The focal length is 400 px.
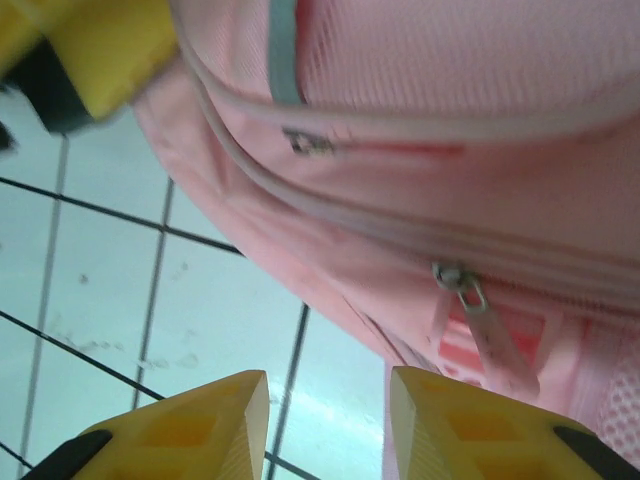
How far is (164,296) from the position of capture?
9.11 inches

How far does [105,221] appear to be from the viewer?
0.251 metres

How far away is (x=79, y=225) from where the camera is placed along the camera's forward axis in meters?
0.261

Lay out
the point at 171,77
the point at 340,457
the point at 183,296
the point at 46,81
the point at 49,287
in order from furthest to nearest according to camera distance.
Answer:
the point at 49,287, the point at 183,296, the point at 340,457, the point at 171,77, the point at 46,81

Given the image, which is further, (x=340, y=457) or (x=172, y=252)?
(x=172, y=252)

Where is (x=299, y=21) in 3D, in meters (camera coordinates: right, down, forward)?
(-0.005, -0.059, 0.104)

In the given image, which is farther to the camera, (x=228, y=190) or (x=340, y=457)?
(x=340, y=457)

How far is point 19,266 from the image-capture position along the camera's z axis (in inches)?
11.38

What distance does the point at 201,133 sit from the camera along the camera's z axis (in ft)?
0.531

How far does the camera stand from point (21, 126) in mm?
285

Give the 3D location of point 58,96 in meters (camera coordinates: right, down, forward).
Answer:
(-0.094, -0.053, 0.140)

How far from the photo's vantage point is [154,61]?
0.149m

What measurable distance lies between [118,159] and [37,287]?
0.119m

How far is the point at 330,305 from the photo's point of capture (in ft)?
0.540

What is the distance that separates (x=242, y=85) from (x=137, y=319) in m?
0.178

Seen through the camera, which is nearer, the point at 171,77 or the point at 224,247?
the point at 171,77

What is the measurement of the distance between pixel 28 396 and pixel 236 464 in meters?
0.309

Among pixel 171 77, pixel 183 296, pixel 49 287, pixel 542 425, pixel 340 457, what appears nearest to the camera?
pixel 542 425

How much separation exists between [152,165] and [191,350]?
11.1 centimetres

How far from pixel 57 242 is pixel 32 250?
0.029 metres

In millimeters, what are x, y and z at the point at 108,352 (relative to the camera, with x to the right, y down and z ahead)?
(-136, 70, 252)

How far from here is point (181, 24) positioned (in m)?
0.129
